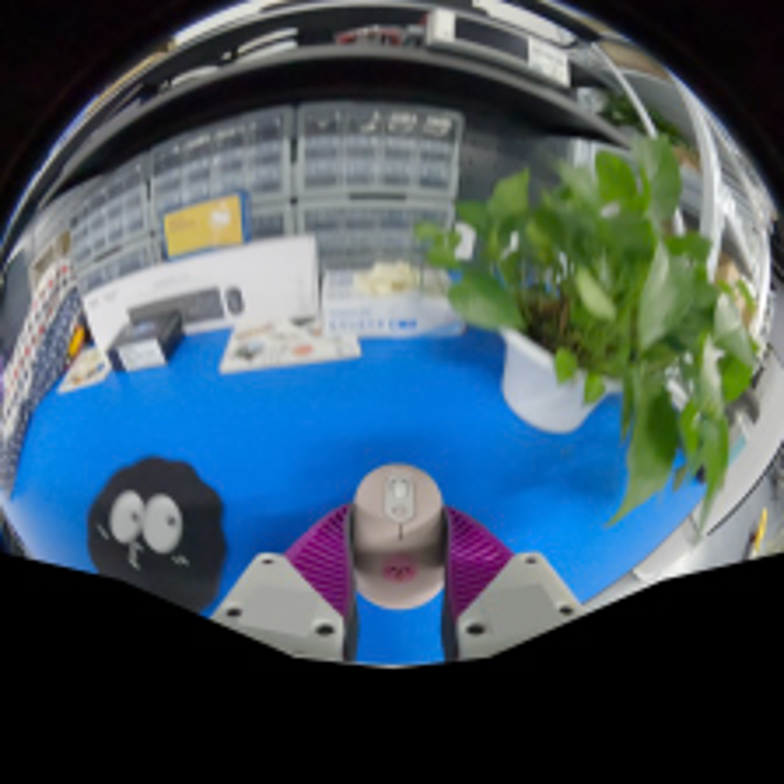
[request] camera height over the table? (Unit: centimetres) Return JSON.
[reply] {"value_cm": 25.3}
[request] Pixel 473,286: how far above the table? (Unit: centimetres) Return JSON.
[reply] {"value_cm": 15.2}
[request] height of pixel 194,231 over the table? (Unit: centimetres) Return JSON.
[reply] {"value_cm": 19.0}
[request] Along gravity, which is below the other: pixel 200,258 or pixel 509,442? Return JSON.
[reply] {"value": "pixel 509,442"}
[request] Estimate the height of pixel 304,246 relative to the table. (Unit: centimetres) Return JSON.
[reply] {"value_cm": 13.3}
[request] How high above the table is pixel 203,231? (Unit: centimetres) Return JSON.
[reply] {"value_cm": 18.6}
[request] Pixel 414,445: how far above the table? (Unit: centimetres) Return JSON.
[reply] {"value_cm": 0.0}
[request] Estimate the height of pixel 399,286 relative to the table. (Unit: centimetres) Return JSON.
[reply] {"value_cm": 7.6}
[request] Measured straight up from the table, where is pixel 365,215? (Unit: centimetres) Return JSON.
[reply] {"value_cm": 16.7}
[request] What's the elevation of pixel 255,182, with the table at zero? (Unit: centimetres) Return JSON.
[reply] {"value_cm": 25.0}
